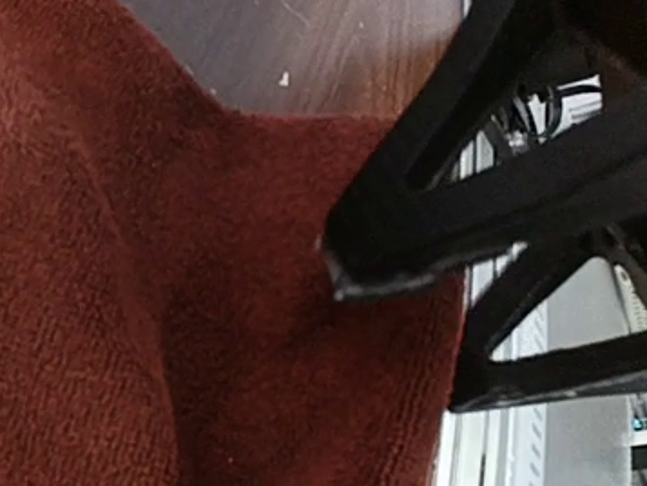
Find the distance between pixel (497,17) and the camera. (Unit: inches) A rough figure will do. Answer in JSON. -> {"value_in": 4}
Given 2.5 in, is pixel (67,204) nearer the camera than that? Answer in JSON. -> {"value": false}
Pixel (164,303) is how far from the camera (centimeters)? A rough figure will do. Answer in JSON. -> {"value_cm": 11}
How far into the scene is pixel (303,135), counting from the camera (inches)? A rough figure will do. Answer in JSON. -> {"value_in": 5}
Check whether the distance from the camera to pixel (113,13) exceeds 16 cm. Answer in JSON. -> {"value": false}
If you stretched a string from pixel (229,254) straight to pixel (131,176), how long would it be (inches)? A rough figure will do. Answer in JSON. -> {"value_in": 1}
